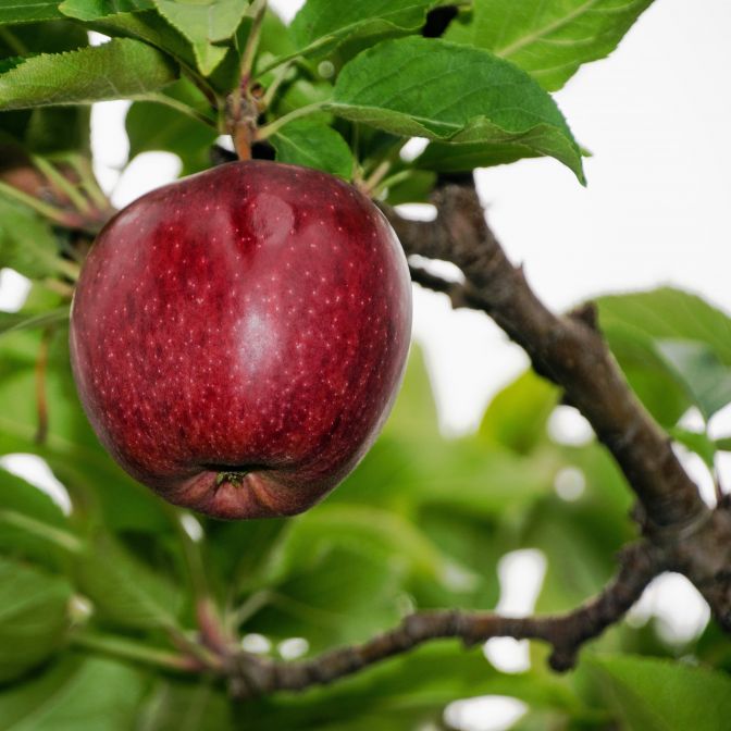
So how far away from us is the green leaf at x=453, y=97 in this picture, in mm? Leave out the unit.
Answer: 353
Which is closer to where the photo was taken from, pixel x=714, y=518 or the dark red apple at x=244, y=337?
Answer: dark red apple at x=244, y=337
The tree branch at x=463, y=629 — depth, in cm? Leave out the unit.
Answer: 44.1
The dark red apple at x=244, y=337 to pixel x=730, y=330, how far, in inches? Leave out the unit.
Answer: 6.8
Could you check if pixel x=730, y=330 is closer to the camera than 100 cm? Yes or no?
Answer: yes
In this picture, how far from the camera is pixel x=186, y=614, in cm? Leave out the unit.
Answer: 53.7
